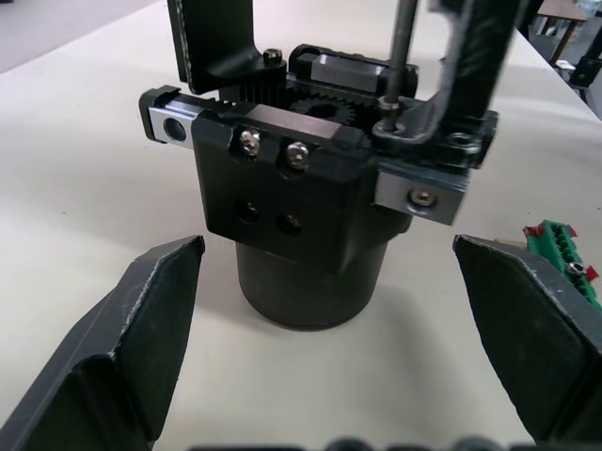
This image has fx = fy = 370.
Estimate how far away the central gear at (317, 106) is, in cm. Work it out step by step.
Actual size ≈ 1.6 cm
Opposite edges: (297, 101), (355, 116)
Size in pixels = √((355 - 297)² + (116 - 101)²) = 60 px
Distance = focal length × actual size / size in pixels = 370 × 1.6 / 60 = 9.9 cm
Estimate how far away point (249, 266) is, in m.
0.10
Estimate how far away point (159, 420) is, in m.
0.07
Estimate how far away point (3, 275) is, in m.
0.12
